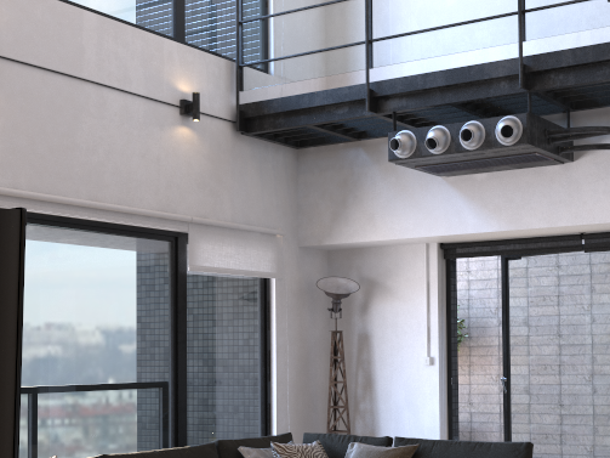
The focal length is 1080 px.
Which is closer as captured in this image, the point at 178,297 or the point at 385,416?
the point at 178,297

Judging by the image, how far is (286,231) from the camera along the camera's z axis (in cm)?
815

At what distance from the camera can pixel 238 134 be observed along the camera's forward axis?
25.5 feet

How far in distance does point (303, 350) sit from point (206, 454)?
73.4 inches

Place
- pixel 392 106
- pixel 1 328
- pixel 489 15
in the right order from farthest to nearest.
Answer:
pixel 392 106, pixel 489 15, pixel 1 328

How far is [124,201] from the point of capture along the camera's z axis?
680 centimetres

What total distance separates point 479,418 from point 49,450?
594cm

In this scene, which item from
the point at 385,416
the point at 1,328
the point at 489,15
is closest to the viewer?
the point at 1,328

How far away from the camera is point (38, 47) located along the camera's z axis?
6.35 metres

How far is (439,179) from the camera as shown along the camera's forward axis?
7.58 metres

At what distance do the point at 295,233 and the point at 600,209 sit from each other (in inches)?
95.1

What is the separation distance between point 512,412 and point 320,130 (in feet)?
9.02

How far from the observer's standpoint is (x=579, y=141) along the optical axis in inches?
275

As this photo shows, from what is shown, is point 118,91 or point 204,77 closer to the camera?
point 118,91

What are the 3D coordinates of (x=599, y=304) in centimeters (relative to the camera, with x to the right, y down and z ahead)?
(218, 55, 782)

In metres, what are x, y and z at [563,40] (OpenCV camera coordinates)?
(1.81, -1.32, 7.56)

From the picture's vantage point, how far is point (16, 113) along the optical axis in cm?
618

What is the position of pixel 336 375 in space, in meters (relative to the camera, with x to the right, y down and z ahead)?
(0.24, 1.12, 8.18)

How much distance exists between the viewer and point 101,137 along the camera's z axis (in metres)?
6.68

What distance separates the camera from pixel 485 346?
11.2 meters

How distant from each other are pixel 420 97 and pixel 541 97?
0.78m

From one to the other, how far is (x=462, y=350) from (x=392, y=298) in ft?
11.1
